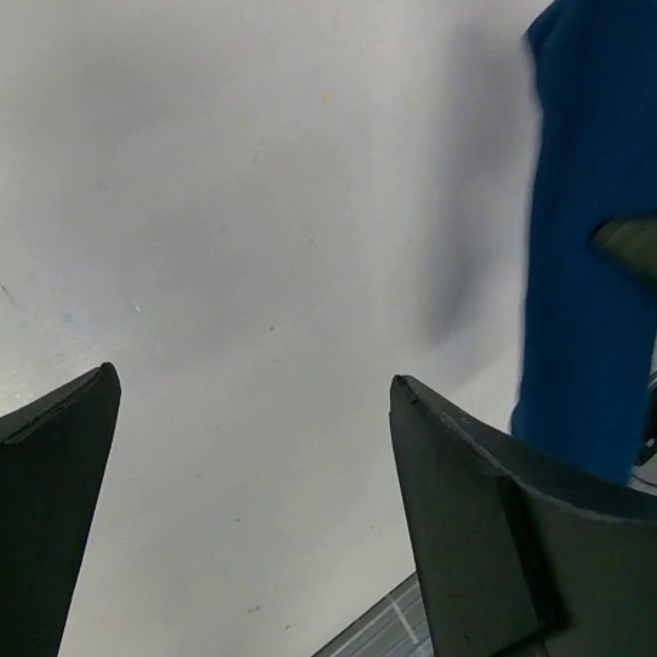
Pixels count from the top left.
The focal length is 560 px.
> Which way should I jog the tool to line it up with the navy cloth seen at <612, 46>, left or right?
Right
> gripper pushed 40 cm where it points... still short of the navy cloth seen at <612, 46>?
No
